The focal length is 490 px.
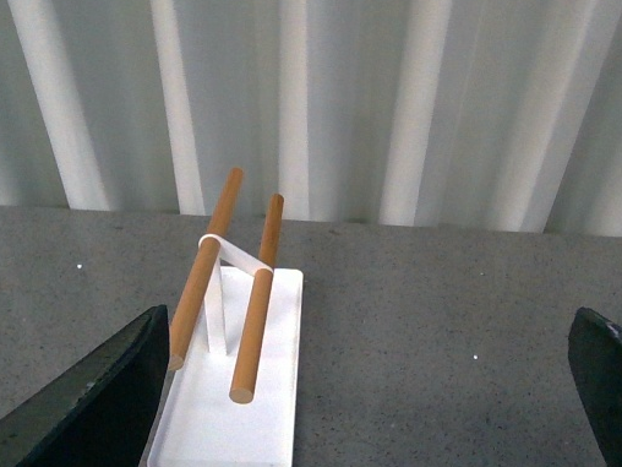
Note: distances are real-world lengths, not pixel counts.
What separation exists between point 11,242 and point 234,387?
0.46 metres

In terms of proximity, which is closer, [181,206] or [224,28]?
[224,28]

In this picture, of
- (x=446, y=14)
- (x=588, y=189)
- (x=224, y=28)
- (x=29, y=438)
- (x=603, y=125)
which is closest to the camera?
(x=29, y=438)

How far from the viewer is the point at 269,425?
40.7 cm

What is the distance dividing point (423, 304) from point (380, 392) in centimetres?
13.6

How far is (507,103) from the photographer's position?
609 millimetres

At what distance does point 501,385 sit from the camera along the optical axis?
44.9 centimetres

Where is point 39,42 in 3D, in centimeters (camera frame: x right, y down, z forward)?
(-30.2, -21.3, 54.2)

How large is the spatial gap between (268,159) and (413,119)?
0.20 m

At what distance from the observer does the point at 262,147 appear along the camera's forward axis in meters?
0.67

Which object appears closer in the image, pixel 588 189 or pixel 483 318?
pixel 483 318

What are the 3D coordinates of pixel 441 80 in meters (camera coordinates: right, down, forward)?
(0.152, -0.178, 0.562)

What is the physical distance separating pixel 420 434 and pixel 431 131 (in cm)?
35.6

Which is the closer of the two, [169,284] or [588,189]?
[169,284]

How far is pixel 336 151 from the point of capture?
63.3 centimetres

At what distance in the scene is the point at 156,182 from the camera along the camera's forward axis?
2.323 feet

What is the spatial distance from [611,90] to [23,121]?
0.76 meters

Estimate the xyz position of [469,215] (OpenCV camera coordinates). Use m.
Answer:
(0.231, -0.027, 0.707)

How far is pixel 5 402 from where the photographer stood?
1.371ft

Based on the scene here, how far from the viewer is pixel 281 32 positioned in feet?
1.80

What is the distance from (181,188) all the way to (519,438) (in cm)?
49.6

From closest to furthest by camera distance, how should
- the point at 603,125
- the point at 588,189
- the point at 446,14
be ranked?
the point at 446,14 < the point at 603,125 < the point at 588,189

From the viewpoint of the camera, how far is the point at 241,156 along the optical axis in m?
0.67
